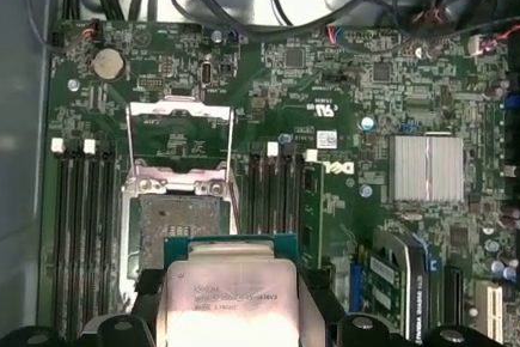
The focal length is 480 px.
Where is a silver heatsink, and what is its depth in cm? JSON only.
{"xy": [424, 169], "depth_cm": 30.0}
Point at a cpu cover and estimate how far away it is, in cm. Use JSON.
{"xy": [179, 128], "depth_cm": 31.3}
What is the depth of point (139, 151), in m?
0.312
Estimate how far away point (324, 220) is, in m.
0.308
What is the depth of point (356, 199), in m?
0.308
